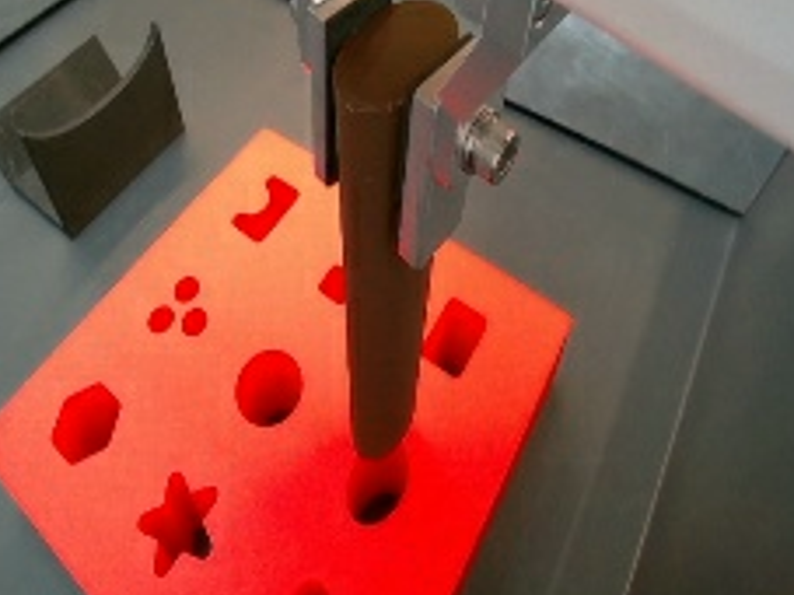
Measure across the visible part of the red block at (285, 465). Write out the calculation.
Physical size ≈ 23.0 cm
Endpoints: (70, 335), (464, 575)
Size in pixels = √((464 − 70)² + (575 − 335)²) = 461 px
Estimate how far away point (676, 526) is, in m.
0.27
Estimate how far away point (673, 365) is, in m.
0.34
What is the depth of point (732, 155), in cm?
38.6
